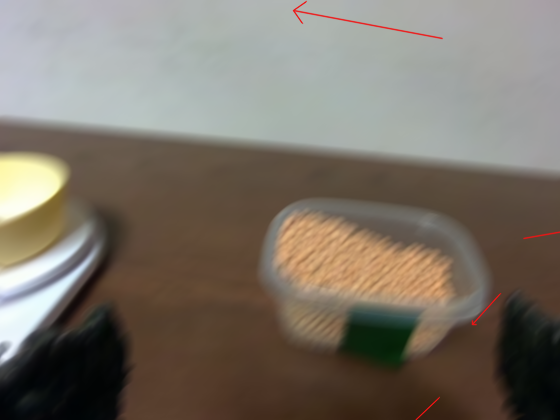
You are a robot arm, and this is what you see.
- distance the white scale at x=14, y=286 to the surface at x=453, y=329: 13.5 inches
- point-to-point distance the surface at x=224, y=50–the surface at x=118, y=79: 6.7 inches
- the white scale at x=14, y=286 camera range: 11.2 inches
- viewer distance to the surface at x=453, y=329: 12.2 inches
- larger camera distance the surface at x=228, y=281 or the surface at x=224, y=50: the surface at x=224, y=50
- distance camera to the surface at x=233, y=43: 21.6 inches
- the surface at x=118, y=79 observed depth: 23.0 inches
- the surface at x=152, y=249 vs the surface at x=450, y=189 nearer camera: the surface at x=152, y=249
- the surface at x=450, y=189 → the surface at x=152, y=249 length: 15.7 inches
